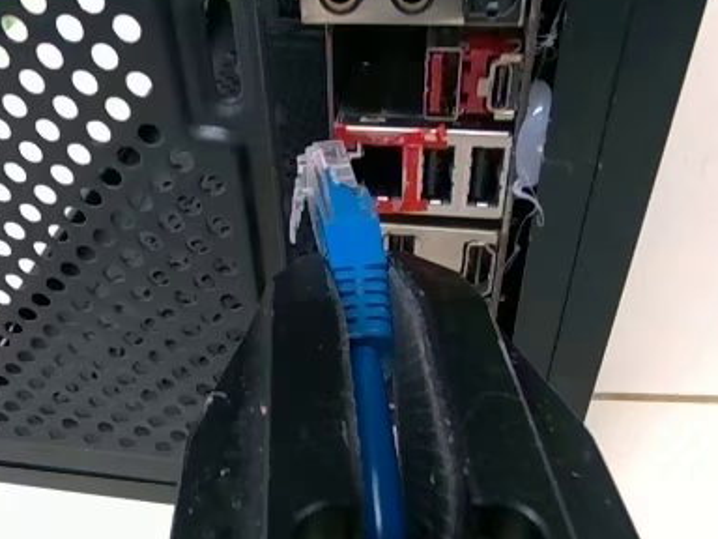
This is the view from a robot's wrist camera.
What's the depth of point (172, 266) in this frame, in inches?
About 6.2 inches from the camera.
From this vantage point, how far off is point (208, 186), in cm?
Somewhere near 14.4 centimetres.
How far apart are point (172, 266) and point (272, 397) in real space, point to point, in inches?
It comes to 3.8 inches.
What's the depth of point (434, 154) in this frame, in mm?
I'd estimate 139 millimetres.
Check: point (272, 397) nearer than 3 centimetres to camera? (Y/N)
N
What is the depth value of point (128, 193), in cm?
Around 14.5 centimetres.
